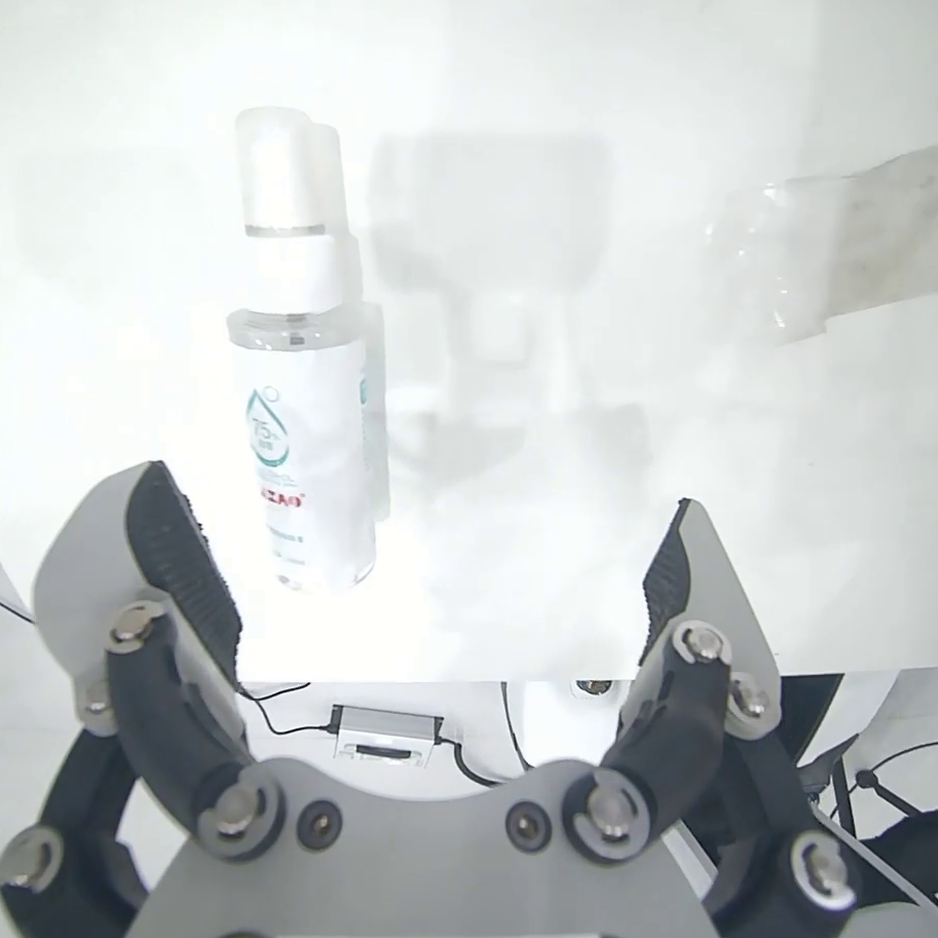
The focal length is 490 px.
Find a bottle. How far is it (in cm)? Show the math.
Location: (297, 337)
Endpoints: (271, 108), (325, 591)
Size in pixels = sqrt((325 - 271)^2 + (591 - 108)^2) = 486 px
Physical size: about 14.3 cm
Depth = focal length * physical size / size in pixels = 490 * 14.3 / 486 = 14.4 cm
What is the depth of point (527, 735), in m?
0.77
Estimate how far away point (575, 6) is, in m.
0.12
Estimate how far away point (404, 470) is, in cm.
19.2
